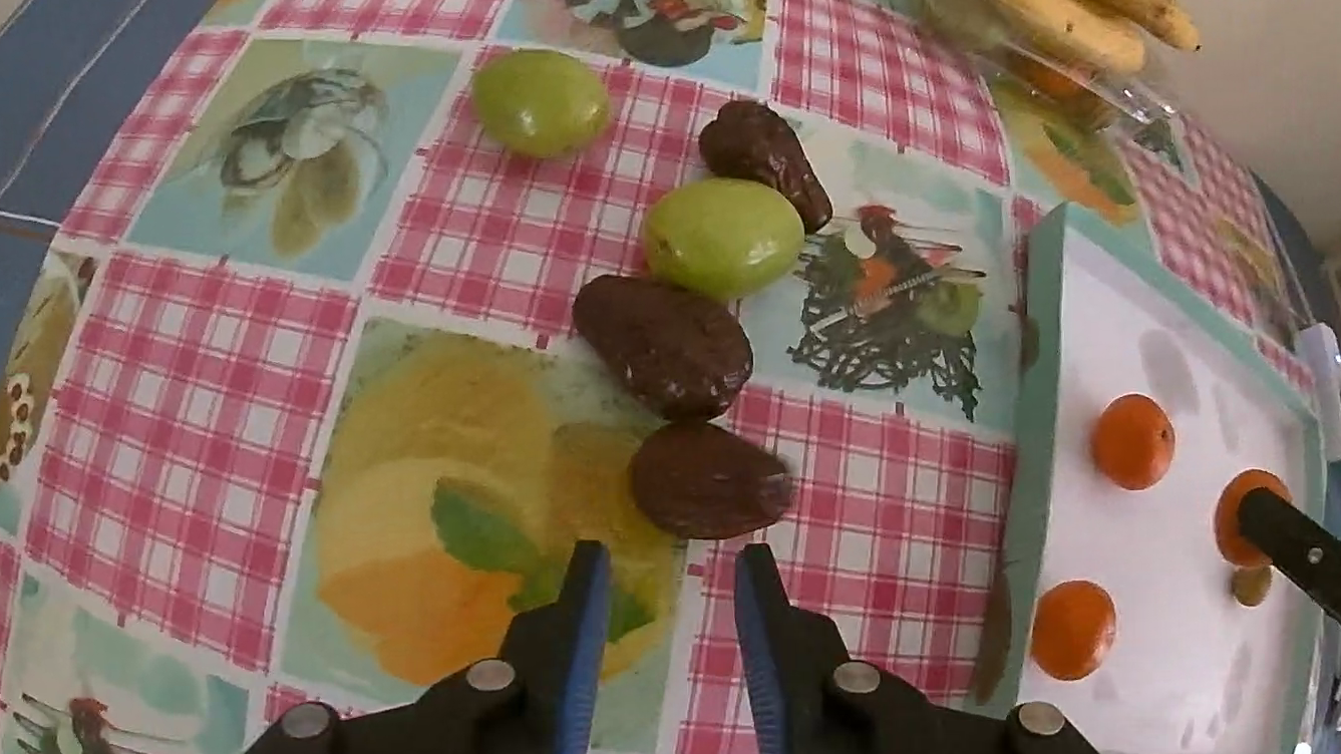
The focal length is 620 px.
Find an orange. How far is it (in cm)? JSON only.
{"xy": [1131, 444], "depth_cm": 19.0}
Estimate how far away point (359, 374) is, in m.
0.17
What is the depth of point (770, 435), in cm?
19.5
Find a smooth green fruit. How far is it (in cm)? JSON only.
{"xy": [718, 236], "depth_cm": 17.6}
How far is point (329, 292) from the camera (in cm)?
18.0
